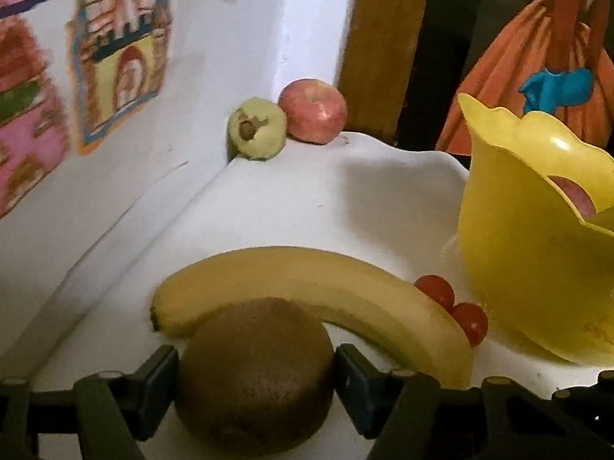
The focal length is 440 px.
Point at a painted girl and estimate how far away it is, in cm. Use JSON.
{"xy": [548, 61], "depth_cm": 65.2}
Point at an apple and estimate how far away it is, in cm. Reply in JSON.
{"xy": [315, 107], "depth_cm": 39.1}
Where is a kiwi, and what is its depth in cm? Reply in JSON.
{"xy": [256, 371], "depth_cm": 12.8}
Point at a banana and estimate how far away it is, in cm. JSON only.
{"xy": [348, 293], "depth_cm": 20.1}
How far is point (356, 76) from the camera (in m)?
0.439
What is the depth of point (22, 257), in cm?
13.3
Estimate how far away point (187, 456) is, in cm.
14.8
